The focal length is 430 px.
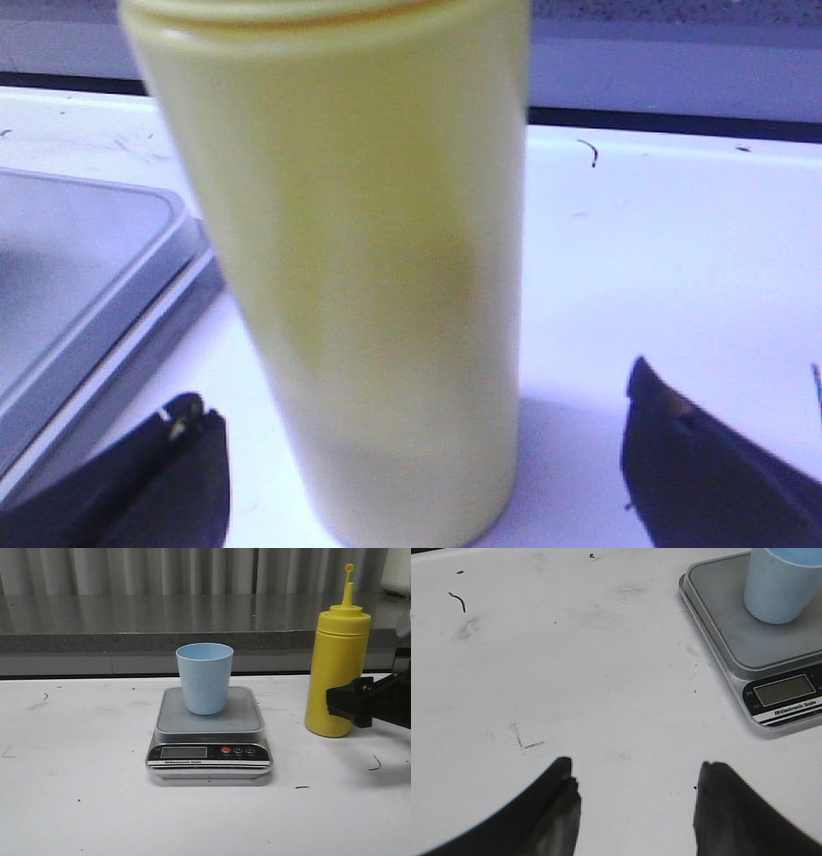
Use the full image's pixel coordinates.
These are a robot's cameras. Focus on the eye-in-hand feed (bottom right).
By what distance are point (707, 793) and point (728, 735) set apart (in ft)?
0.93

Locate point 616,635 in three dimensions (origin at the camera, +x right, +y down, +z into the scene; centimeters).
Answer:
(0.0, -6.9, 44.7)

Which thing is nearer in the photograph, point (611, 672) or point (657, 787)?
point (657, 787)

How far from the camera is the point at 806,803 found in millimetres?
354

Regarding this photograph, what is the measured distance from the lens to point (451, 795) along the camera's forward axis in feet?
1.18

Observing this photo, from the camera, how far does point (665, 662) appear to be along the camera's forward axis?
428 mm

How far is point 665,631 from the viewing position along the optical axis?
17.68 inches

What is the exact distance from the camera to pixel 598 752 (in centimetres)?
37.8

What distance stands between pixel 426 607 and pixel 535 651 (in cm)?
12.8

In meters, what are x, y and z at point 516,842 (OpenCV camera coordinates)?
(-0.017, 0.024, 0.078)

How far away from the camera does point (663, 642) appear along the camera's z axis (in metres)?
0.44

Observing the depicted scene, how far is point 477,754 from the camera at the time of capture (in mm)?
378

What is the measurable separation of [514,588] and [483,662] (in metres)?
0.10

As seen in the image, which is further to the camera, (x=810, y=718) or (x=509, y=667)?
(x=509, y=667)

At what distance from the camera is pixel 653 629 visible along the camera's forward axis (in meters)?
0.45

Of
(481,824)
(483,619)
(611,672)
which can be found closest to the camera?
(481,824)

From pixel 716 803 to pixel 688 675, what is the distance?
0.32 m
